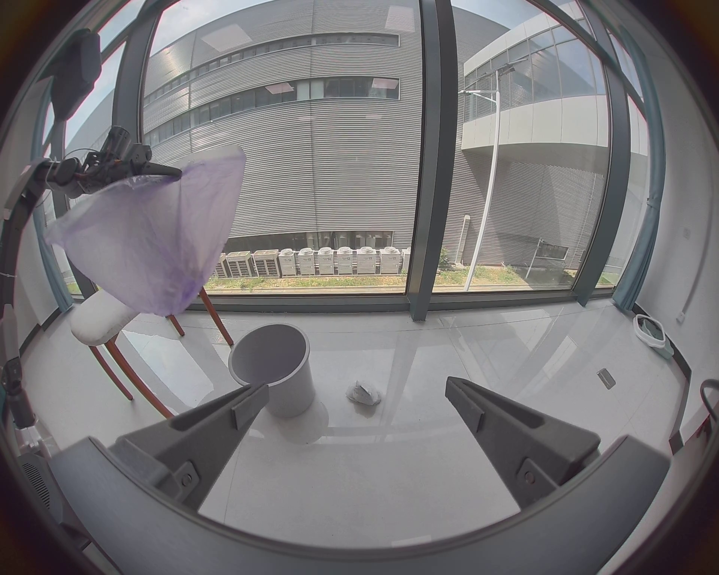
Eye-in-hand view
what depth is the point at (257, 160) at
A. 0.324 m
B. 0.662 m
B
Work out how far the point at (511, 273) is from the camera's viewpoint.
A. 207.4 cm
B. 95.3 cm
B
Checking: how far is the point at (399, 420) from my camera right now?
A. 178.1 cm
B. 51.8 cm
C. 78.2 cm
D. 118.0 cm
B
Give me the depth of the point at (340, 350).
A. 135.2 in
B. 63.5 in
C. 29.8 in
C
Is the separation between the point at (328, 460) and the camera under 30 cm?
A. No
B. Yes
A
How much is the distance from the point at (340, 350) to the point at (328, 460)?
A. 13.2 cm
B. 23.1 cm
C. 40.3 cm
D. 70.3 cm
C
